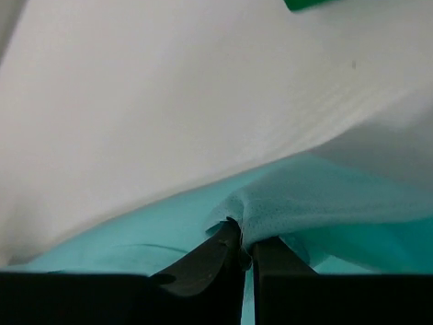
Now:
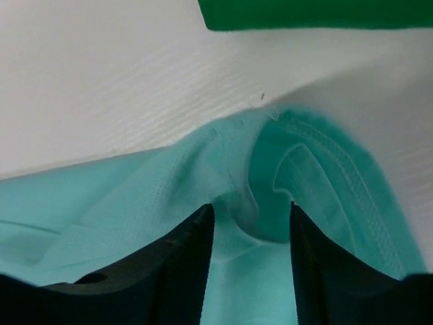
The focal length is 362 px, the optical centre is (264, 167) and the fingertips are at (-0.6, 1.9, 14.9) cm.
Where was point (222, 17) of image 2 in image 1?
out of view
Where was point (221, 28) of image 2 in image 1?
[299, 7]
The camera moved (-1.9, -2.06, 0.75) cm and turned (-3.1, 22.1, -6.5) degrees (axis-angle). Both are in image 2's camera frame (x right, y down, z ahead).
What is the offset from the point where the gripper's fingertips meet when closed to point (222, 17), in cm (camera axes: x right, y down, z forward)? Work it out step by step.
Same point in image 1: out of view, so can't triangulate
Depth by eye ≈ 14.5 cm
Right of the camera = (x − centre x) × depth / focal length = (222 − 264) × 14.5 / 362 = -1.7 cm
Down from the camera = (y − centre y) × depth / focal length = (17 − 167) × 14.5 / 362 = -6.0 cm
From the fingertips = (right, down, depth) − fingertips = (-1.7, -6.0, 14.5) − (-0.6, 1.9, 14.9) = (-1.1, -7.9, -0.4) cm
Between the fingers? no
